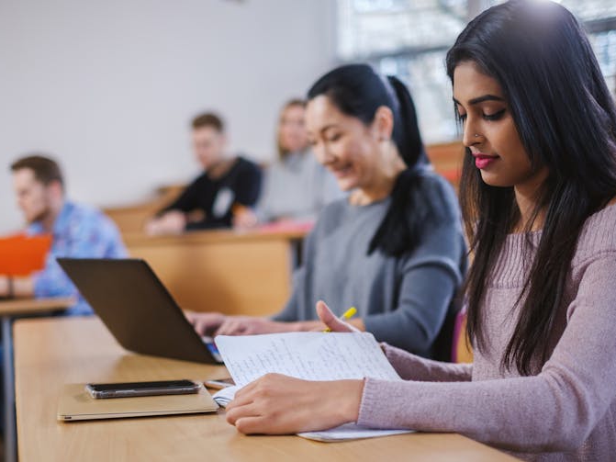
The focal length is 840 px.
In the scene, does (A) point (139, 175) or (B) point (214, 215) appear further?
(A) point (139, 175)

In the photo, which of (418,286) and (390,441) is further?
(418,286)

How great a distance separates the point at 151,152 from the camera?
5736 millimetres

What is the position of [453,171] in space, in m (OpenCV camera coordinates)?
(0.72, -0.30, 4.18)

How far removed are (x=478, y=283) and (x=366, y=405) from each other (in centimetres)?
35

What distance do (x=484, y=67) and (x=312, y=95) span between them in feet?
2.88

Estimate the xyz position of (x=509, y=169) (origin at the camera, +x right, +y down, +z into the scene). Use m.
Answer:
(0.24, -0.07, 1.00)

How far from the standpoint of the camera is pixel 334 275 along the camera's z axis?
180 centimetres

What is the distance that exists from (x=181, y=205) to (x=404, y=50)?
6.89 ft

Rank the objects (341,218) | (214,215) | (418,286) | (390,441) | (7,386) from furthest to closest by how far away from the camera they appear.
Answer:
(214,215), (7,386), (341,218), (418,286), (390,441)

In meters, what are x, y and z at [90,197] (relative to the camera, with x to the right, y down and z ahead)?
(-1.41, -0.21, 5.43)

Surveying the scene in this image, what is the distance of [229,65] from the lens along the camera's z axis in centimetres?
604

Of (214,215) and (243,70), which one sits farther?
(243,70)

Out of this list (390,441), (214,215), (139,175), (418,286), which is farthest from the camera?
(139,175)

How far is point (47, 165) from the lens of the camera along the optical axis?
337cm

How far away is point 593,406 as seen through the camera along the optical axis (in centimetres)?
83

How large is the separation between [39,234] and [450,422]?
2763mm

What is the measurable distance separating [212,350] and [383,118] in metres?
0.66

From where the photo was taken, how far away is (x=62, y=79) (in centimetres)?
531

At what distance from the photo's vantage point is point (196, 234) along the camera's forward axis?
3525 mm

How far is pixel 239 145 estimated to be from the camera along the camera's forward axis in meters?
6.12

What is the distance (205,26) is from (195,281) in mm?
2931

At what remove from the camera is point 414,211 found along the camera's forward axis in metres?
1.67
